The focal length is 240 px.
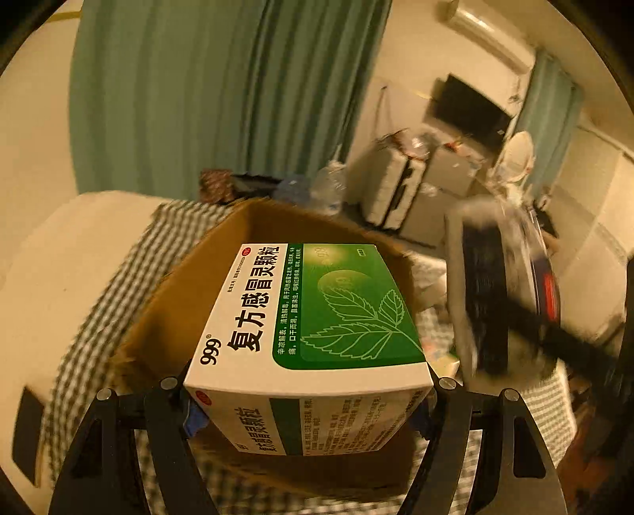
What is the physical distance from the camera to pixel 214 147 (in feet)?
4.80

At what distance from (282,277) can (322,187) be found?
1.45 metres

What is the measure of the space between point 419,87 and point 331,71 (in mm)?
688

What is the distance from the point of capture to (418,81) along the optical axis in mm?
1293

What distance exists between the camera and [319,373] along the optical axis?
0.245 ft

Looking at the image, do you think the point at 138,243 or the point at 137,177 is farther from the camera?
the point at 137,177

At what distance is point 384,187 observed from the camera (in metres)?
1.54

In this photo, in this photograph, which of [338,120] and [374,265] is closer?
[374,265]

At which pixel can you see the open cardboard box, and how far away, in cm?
(190,285), 22.2 cm

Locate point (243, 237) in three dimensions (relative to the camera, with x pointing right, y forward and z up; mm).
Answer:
(-85, 314, 43)

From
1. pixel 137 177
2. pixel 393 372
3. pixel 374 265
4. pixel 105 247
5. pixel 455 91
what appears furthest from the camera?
pixel 455 91

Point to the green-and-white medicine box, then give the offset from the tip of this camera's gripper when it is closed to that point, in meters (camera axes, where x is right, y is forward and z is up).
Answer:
(305,337), offset (-0.001, -0.041, 0.009)

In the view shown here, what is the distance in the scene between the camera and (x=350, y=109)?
1.58 metres

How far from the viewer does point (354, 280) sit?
0.12 m

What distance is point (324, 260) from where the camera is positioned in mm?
134

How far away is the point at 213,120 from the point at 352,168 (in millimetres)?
1142

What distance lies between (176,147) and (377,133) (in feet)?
4.77

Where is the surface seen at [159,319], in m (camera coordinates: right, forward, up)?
(-0.128, 0.180, -0.043)

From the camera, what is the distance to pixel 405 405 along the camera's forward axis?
2.90 inches
